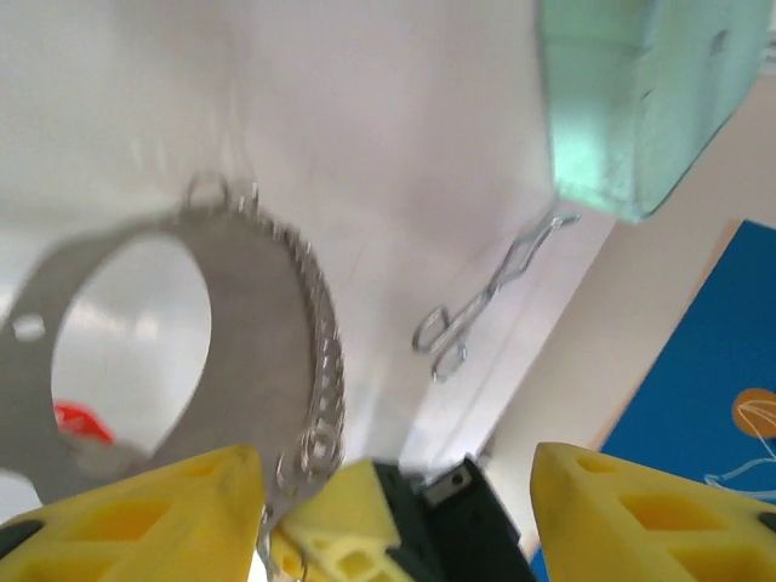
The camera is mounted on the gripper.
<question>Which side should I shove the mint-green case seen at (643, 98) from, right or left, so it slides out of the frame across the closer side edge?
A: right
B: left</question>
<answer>B: left</answer>
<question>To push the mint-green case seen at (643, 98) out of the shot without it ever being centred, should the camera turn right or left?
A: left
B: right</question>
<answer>A: left</answer>
